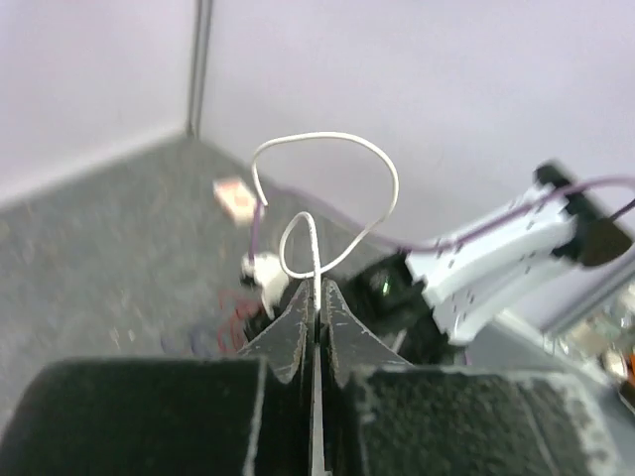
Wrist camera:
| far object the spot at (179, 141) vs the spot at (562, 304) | the spot at (179, 141) |
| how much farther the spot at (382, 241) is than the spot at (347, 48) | 6.5 inches |
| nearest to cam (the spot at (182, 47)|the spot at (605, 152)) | the spot at (605, 152) |
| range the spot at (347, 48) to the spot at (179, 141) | 18.8 inches |
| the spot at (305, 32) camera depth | 31.1 inches |
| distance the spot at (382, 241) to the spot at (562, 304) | 16.0 inches |
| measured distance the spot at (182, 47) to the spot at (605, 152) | 34.8 inches |
